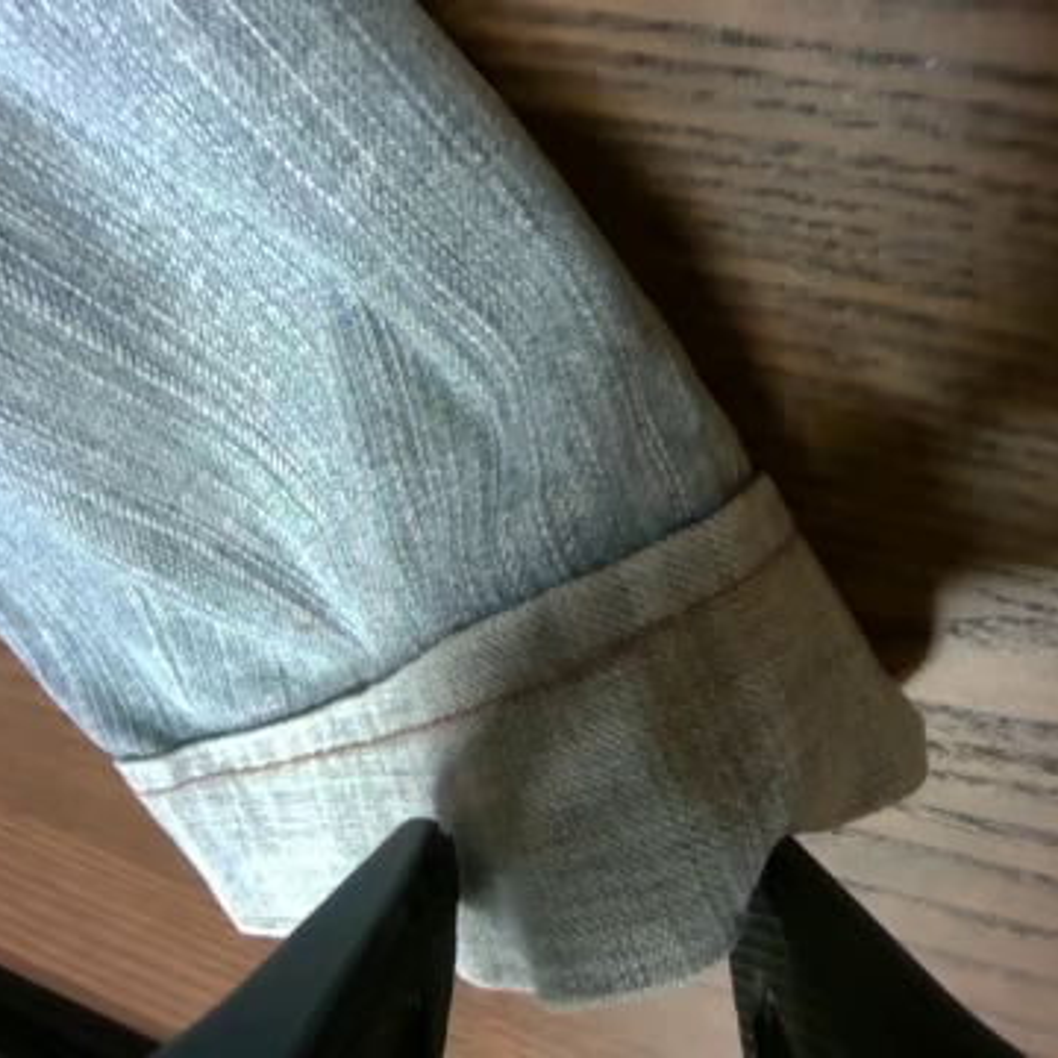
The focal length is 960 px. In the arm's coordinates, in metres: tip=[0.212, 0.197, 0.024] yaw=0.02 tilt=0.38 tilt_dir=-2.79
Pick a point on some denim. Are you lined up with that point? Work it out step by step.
Denim: pixel (142, 280)
Spot straight below the gripper: (592, 861)
Error right in the image ≈ -0.061 m
Error up in the image ≈ 0.047 m
Image right, in the arm's axes = (cos(yaw), sin(yaw)) = (cos(0.02), sin(0.02)) = (1.000, 0.020)
Image up, in the arm's axes = (-sin(yaw), cos(yaw)) = (-0.020, 1.000)
Move = error right × image right + error up × image up = -0.061 × (1.000, 0.020) + 0.047 × (-0.020, 1.000) = (-0.062, 0.046) m
Target = tip + move = (0.212, 0.197) + (-0.062, 0.046) = (0.150, 0.243) m
Distance to move = √((-0.062)² + 0.046²) = 0.077 m
Lined up (within 0.02 m)? 0.077 ≥ 0.02, so no
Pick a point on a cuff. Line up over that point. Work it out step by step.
Cuff: pixel (659, 721)
Spot straight below the gripper: (592, 861)
Error right in the image ≈ 0.003 m
Error up in the image ≈ 0.012 m
Image right, in the arm's axes = (cos(yaw), sin(yaw)) = (cos(0.02), sin(0.02)) = (1.000, 0.020)
Image up, in the arm's axes = (-sin(yaw), cos(yaw)) = (-0.020, 1.000)
Move = error right × image right + error up × image up = 0.003 × (1.000, 0.020) + 0.012 × (-0.020, 1.000) = (0.003, 0.012) m
Target = tip + move = (0.212, 0.197) + (0.003, 0.012) = (0.215, 0.209) m
Distance to move = √(0.003² + 0.012²) = 0.012 m
Lined up to begin with (within 0.02 m)? 0.012 < 0.02, so yes
